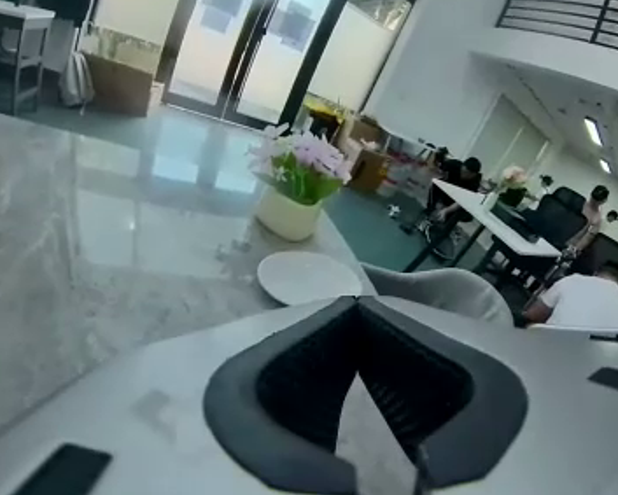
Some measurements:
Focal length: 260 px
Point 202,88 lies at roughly 2.58 m from the camera.
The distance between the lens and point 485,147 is 4.06 m.
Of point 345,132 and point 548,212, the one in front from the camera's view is point 548,212.
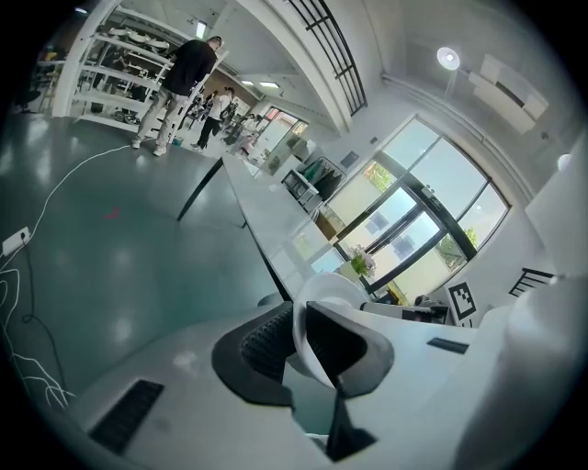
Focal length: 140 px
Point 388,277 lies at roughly 2.88 m from the camera.
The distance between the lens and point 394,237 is 2.89 m.
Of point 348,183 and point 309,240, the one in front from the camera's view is point 309,240.
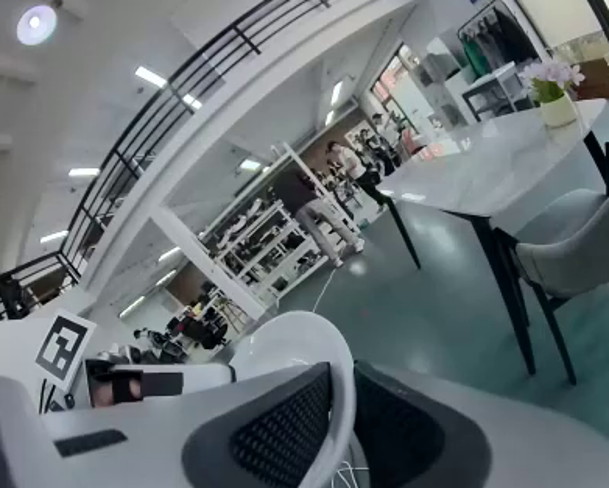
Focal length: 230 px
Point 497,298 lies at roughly 0.92 m from the camera.
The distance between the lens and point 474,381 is 0.73 m.
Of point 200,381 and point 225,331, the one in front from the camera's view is point 200,381.
